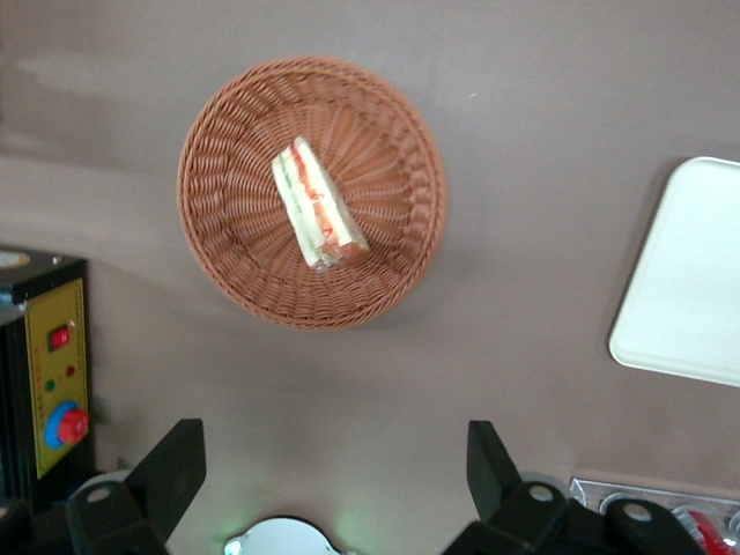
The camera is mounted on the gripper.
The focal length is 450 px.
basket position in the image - x=393, y=271
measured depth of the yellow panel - 52.6 cm.
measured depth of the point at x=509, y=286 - 56.0 cm.
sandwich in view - YES.
